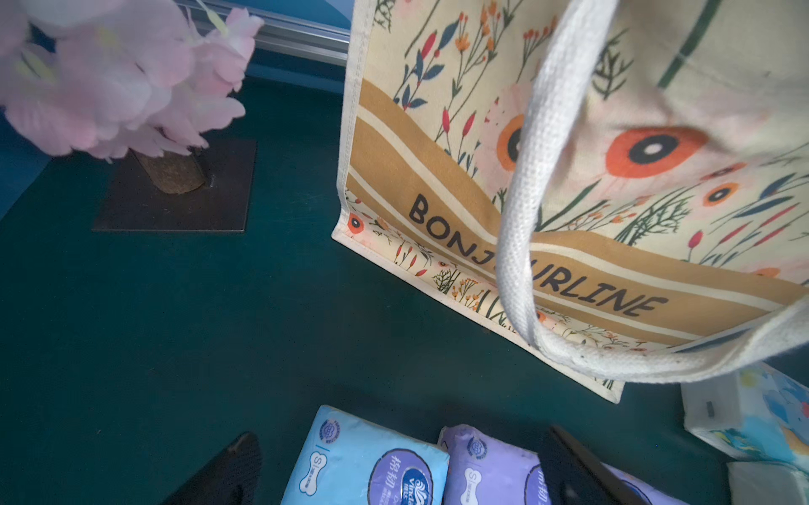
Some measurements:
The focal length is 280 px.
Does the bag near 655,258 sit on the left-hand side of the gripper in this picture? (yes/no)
No
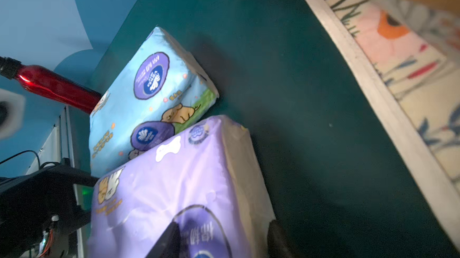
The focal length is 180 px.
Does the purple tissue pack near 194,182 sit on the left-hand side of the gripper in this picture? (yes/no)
Yes
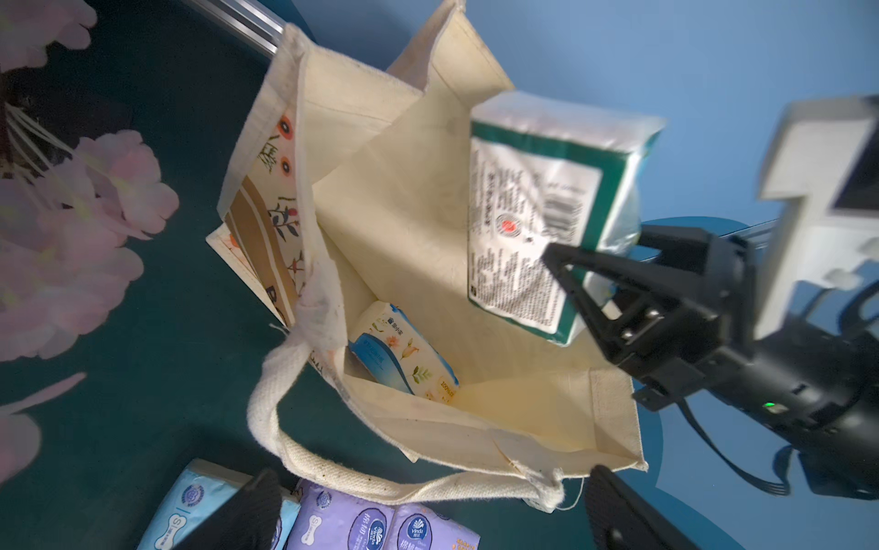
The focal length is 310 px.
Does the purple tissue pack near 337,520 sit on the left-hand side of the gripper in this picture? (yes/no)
Yes
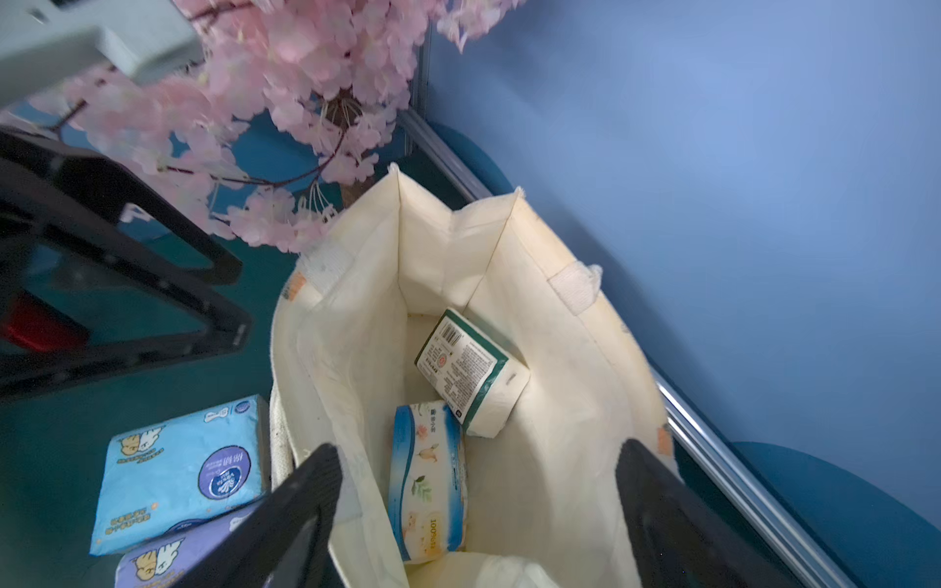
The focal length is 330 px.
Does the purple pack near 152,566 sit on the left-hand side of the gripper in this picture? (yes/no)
Yes
